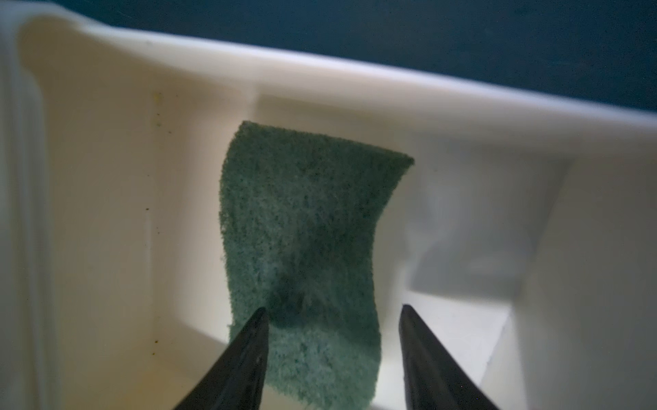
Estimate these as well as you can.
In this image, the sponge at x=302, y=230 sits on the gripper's left.
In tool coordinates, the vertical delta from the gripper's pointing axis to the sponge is three centimetres up.
